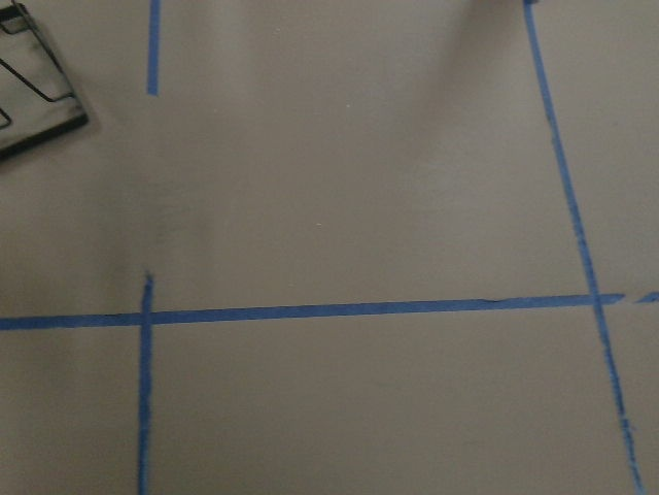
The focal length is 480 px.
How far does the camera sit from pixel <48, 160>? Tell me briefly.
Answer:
401 millimetres from the camera.
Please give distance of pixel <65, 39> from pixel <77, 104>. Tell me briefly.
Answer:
Just about 68 millimetres.
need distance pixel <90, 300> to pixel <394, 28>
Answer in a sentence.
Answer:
I get 394 millimetres.
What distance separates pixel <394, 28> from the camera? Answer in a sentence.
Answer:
It's 501 millimetres away.
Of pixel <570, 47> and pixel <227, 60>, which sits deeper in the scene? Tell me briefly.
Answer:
Looks like pixel <570, 47>.
